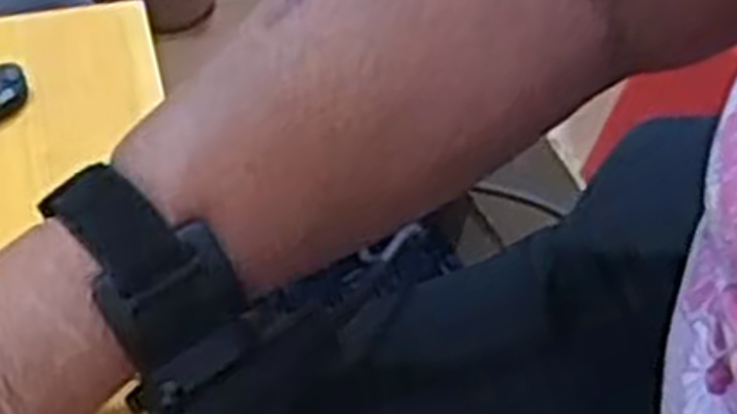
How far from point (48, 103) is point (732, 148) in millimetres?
281

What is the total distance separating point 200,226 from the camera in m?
0.350

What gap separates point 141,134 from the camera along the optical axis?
364mm

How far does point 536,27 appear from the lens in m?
0.352

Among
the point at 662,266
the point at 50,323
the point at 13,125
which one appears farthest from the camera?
the point at 13,125

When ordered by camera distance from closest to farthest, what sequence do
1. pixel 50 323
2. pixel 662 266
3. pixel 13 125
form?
pixel 50 323
pixel 662 266
pixel 13 125

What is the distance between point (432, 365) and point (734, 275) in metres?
0.148

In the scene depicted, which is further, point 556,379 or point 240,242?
point 556,379

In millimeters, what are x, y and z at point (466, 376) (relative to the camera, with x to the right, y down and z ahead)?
(33, 57, 435)

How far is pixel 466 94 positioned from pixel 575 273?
11.0cm

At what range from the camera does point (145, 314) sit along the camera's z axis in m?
0.347

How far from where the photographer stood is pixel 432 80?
34.9cm

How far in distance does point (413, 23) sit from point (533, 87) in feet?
0.136

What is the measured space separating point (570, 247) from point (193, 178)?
6.16 inches

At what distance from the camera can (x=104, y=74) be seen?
50.4 centimetres

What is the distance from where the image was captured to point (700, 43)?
365 mm

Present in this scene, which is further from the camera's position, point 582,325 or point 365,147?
point 582,325

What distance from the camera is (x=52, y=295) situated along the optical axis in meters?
0.344

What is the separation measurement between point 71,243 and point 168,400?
5.7 cm

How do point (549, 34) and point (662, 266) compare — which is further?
point (662, 266)

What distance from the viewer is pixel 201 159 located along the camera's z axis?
0.352 metres

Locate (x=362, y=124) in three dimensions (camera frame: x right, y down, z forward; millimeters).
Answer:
(-2, -22, 349)

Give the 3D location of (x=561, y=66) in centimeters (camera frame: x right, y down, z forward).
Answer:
(5.4, -4.0, 36.3)
